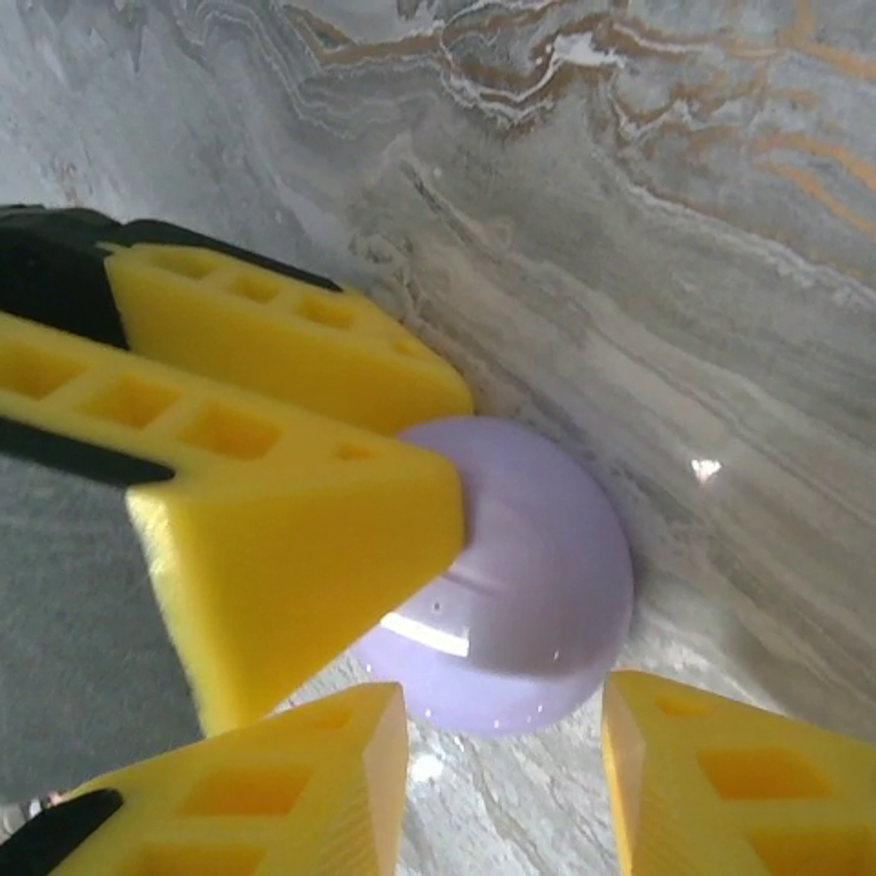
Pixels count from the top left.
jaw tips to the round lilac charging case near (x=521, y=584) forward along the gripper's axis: 1 centimeter.
